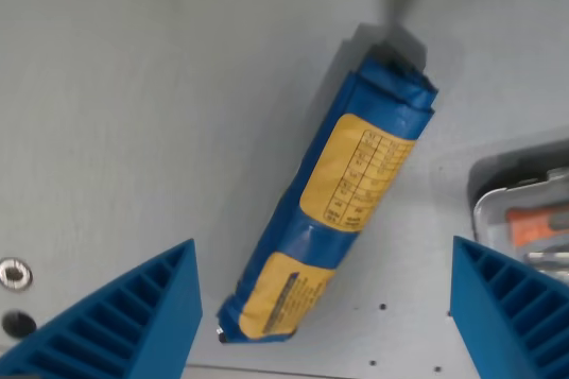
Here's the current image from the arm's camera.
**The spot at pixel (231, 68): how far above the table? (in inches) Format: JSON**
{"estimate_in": 0.0}

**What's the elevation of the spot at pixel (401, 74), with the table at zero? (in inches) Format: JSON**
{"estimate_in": 0.8}

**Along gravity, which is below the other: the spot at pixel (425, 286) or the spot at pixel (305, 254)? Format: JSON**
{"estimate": "spot at pixel (425, 286)"}

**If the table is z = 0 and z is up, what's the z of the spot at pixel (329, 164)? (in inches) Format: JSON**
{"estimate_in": 1.0}

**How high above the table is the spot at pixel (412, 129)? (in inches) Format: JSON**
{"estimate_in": 1.1}

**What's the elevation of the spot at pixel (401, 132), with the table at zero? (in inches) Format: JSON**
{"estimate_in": 1.2}

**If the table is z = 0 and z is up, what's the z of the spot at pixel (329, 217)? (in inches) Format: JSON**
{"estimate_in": 1.2}

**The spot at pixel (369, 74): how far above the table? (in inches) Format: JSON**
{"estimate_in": 0.8}

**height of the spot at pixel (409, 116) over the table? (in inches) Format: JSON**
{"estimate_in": 1.1}

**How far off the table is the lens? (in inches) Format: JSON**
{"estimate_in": 11.2}

